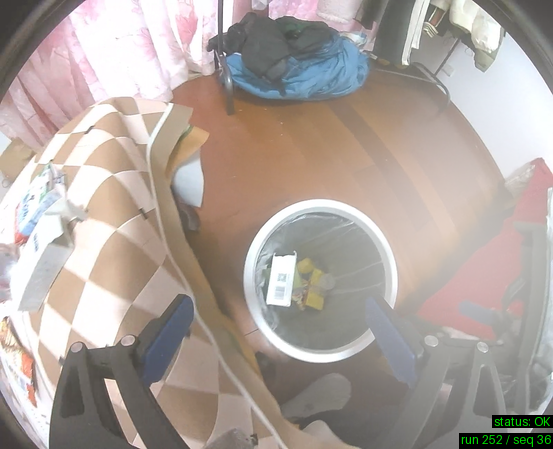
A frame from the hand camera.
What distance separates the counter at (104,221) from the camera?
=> Maybe 12.7 cm.
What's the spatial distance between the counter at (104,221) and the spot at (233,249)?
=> Roughly 44.6 cm.
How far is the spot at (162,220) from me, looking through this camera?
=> The spot at (162,220) sits about 22.2 cm away.
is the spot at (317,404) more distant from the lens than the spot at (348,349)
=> Yep
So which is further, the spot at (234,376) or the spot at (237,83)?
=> It's the spot at (237,83).
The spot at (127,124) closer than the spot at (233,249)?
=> Yep
